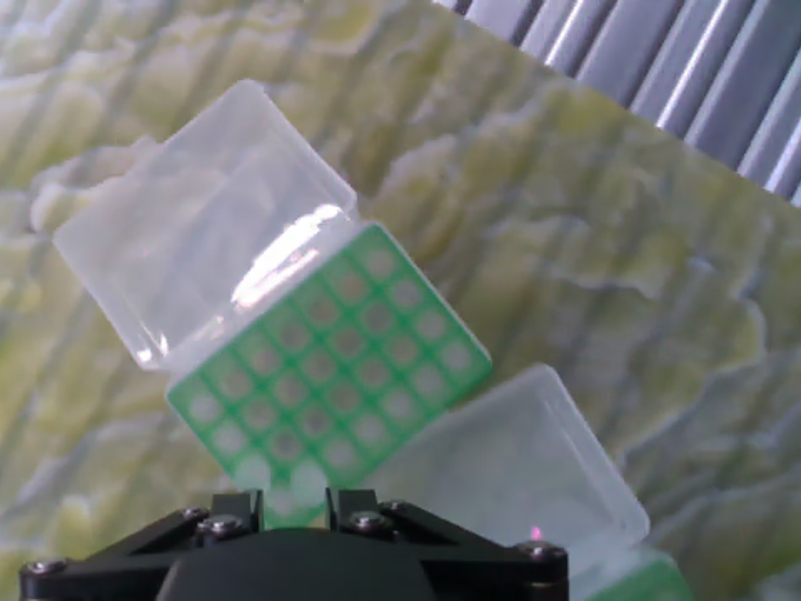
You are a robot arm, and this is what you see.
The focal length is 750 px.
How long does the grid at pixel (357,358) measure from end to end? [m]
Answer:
I'd put the grid at pixel (357,358) at 0.119 m.
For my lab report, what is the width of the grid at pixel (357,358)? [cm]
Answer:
Around 8.2 cm, I'd say.
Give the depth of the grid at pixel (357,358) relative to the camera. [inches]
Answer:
13.0 in or so.
